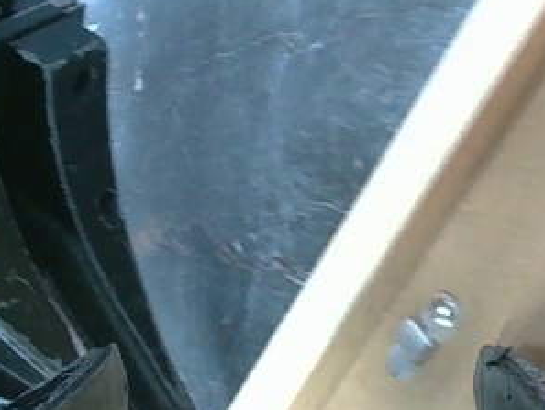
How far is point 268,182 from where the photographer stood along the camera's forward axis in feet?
0.736

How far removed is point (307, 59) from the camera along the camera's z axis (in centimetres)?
21.9

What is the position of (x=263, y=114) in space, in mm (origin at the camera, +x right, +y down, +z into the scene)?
(-2, -25, 230)

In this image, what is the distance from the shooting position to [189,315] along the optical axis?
0.246 m

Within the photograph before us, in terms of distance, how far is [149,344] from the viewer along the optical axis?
0.201 meters

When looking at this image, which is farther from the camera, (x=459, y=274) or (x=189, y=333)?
(x=189, y=333)

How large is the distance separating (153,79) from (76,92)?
0.327ft

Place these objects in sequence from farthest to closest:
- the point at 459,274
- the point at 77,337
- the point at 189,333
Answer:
the point at 189,333 > the point at 77,337 > the point at 459,274

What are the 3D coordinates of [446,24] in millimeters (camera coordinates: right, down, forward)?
(40, -41, 183)

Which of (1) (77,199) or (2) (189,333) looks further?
(2) (189,333)

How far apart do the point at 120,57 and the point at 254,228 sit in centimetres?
10.5

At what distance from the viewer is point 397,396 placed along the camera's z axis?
0.171 meters

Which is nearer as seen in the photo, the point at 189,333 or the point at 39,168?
the point at 39,168

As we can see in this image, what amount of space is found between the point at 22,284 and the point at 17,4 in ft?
0.219

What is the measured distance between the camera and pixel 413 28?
0.626 feet

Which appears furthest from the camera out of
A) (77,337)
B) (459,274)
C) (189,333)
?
(189,333)

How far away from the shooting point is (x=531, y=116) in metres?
0.155

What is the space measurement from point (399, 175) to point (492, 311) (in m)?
0.034

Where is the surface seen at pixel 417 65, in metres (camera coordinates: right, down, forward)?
(0.034, -0.033, 0.189)

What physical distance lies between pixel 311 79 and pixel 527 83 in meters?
0.074

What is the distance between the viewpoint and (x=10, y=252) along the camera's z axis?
171 millimetres

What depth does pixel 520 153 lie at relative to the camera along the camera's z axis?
0.156 m

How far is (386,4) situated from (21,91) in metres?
0.089
